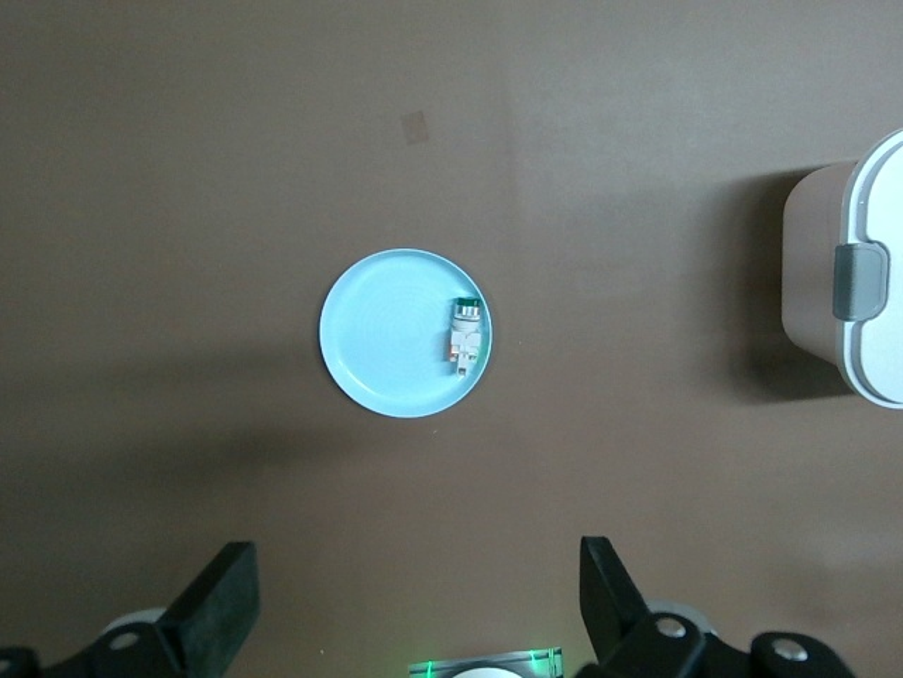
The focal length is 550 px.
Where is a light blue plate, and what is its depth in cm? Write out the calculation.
Pixel: (387, 310)
Edges: (320, 333), (491, 333)
Size in the image = 491 - 320 = 171 px
Real size ≈ 18.4 cm
Depth = focal length · real size / size in the image = 550 · 18.4 / 171 = 59.2 cm
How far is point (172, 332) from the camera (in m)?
0.592
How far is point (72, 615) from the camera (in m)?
0.660
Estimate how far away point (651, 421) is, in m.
0.625
